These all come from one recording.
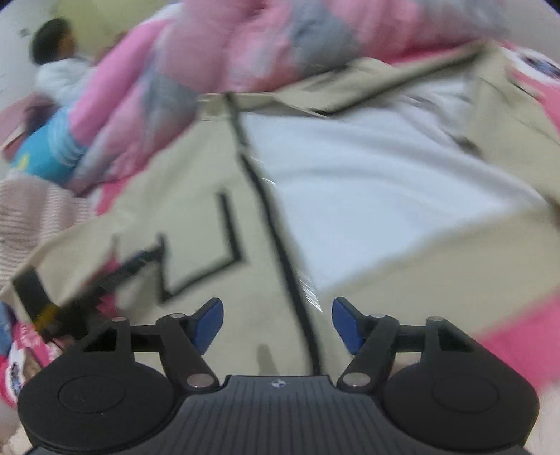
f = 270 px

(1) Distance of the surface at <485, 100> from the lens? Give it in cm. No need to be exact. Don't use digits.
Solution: Twenty centimetres
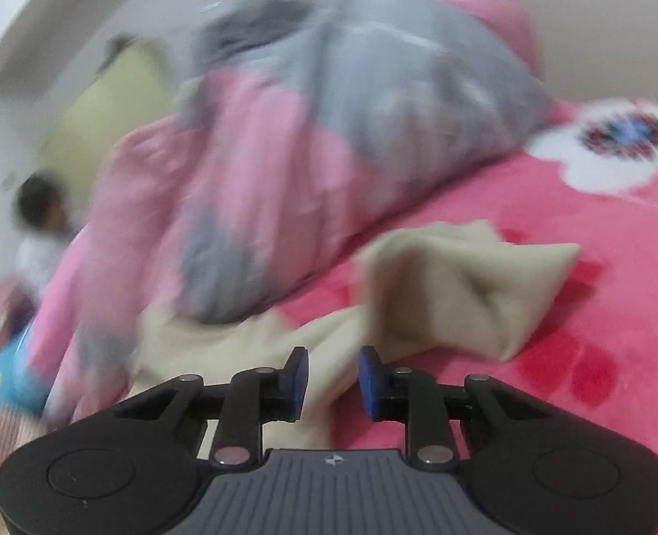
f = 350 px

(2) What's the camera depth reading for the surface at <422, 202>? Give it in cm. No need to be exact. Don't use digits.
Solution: Thirty-eight centimetres
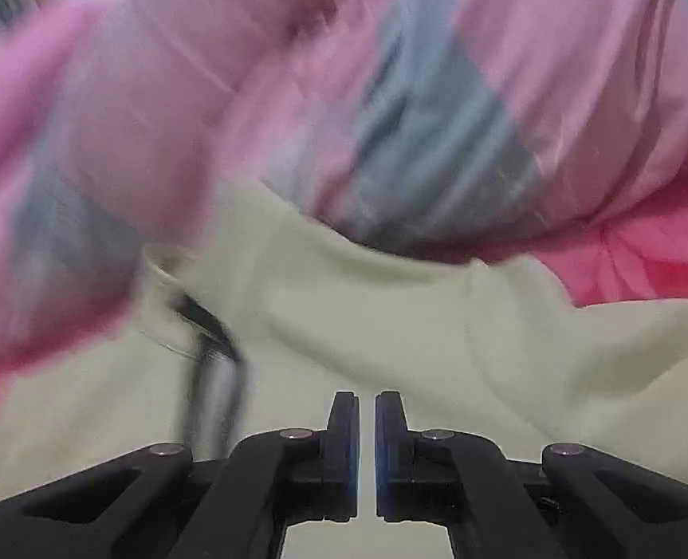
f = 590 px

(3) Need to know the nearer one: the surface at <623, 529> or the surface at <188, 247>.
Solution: The surface at <623, 529>
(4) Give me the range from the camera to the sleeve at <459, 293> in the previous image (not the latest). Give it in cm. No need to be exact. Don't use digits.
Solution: Eighteen centimetres
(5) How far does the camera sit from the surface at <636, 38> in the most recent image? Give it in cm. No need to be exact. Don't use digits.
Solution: Thirty-three centimetres
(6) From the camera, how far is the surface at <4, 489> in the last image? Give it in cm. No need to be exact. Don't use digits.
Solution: Thirty-four centimetres
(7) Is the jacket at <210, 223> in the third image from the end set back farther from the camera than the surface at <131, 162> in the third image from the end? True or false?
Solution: False
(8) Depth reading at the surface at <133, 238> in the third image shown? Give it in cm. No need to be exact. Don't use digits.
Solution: Forty-eight centimetres
